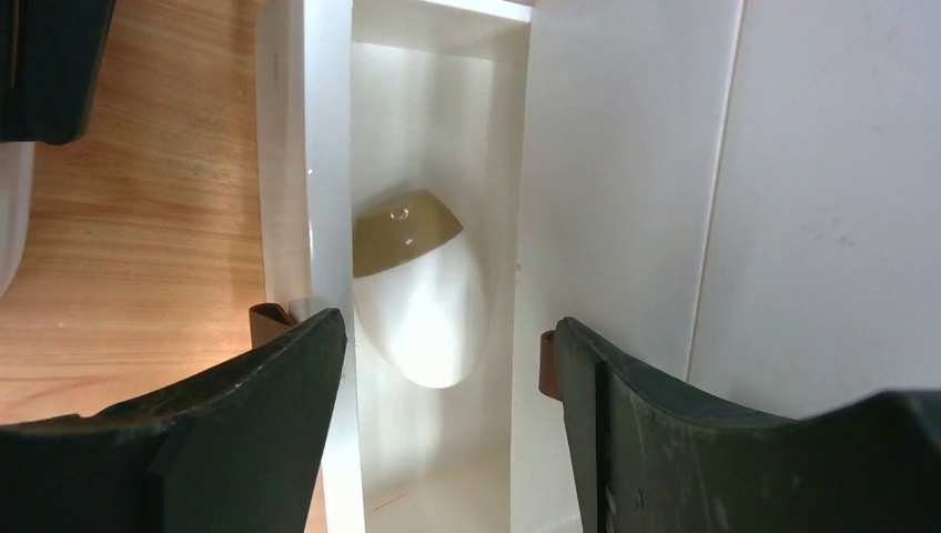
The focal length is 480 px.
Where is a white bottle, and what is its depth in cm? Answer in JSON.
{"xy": [422, 301], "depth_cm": 25.1}
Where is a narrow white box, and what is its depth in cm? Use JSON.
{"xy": [322, 167], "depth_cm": 13.5}
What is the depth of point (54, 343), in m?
0.175
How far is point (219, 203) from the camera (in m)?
0.194
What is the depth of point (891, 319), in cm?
8.7
